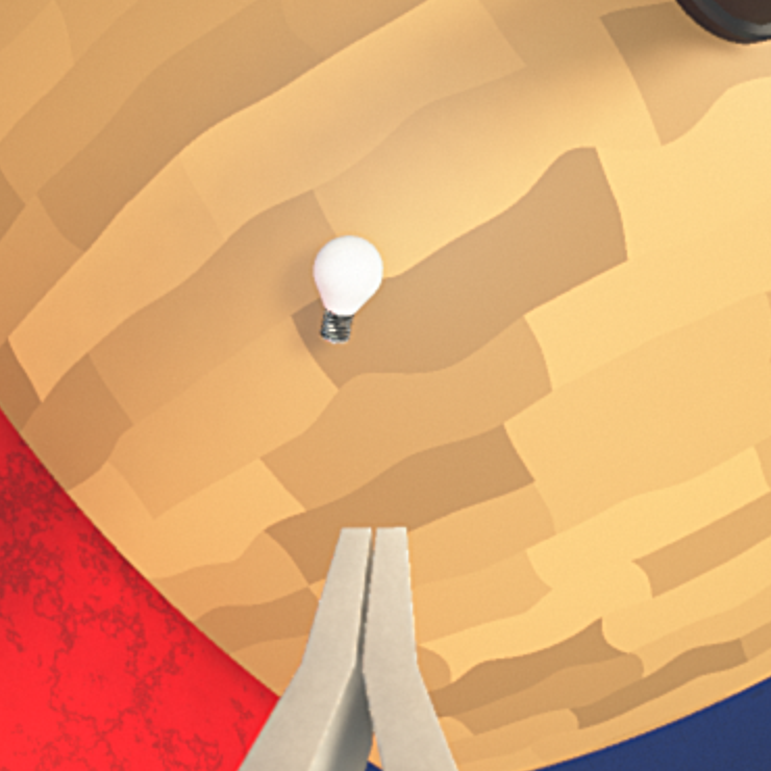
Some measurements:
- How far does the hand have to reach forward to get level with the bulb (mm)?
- 190 millimeters or so.
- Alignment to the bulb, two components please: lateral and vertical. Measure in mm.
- Needs 32 millimeters left and 8 millimeters up to point at the bulb.
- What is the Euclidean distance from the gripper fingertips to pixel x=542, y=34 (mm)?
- 271 millimeters away.
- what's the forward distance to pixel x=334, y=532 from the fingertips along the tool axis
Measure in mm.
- 229 millimeters or so.
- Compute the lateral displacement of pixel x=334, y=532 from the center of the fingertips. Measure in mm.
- 60 millimeters left, approximately.
